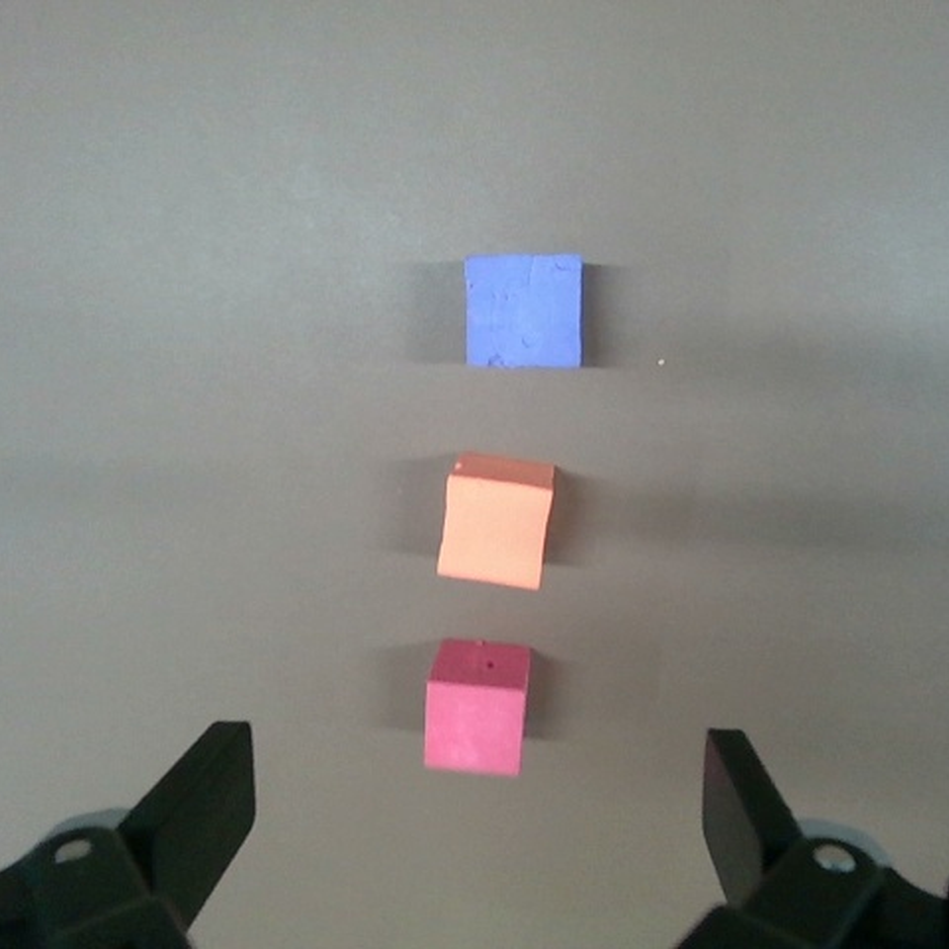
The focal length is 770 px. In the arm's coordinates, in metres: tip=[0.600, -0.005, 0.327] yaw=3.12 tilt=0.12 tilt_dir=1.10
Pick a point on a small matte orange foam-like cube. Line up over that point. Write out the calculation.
Small matte orange foam-like cube: at (497, 495)
Spot straight below the gripper: (534, 501)
Error right in the picture ≈ -0.020 m
Error up in the picture ≈ 0.004 m
Picture right, in the arm's axes = (cos(yaw), sin(yaw)) = (cos(3.12), sin(3.12)) = (-1.000, 0.022)
Picture up, in the arm's axes = (-sin(yaw), cos(yaw)) = (-0.022, -1.000)
Move = error right × picture right + error up × picture up = -0.020 × (-1.000, 0.022) + 0.004 × (-0.022, -1.000) = (0.020, -0.004) m
Goal = tip + move = (0.600, -0.005) + (0.020, -0.004) = (0.620, -0.009) m
Length of the move = √(0.020² + (-0.004)²) = 0.02040 m
Already lined up (within 0.02 m)? 0.02040 ≥ 0.02, so no
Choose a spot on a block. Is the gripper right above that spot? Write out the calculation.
Block: at (524, 297)
Spot straight below the gripper: (534, 501)
Error right in the picture ≈ -0.002 m
Error up in the picture ≈ 0.111 m
Picture right, in the arm's axes = (cos(yaw), sin(yaw)) = (cos(3.12), sin(3.12)) = (-1.000, 0.022)
Picture up, in the arm's axes = (-sin(yaw), cos(yaw)) = (-0.022, -1.000)
Move = error right × picture right + error up × picture up = -0.002 × (-1.000, 0.022) + 0.111 × (-0.022, -1.000) = (0.000, -0.111) m
Goal = tip + move = (0.600, -0.005) + (0.000, -0.111) = (0.600, -0.116) m
Length of the move = √(0.000² + (-0.111)²) = 0.111 m
Lined up (within 0.02 m)? 0.111 ≥ 0.02, so no
